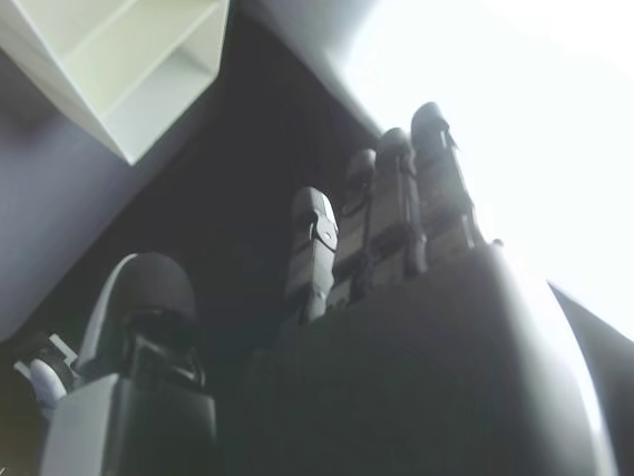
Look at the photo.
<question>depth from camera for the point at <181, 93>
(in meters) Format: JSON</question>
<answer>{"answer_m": 0.359}</answer>
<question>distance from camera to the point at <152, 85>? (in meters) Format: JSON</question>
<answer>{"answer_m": 0.346}</answer>
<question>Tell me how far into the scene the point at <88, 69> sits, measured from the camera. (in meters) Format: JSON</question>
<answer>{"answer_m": 0.239}</answer>
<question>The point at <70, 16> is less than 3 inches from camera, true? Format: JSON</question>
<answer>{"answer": false}</answer>
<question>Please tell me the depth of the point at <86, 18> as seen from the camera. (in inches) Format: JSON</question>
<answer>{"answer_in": 6.7}</answer>
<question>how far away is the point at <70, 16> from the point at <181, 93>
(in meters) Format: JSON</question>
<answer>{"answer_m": 0.195}</answer>
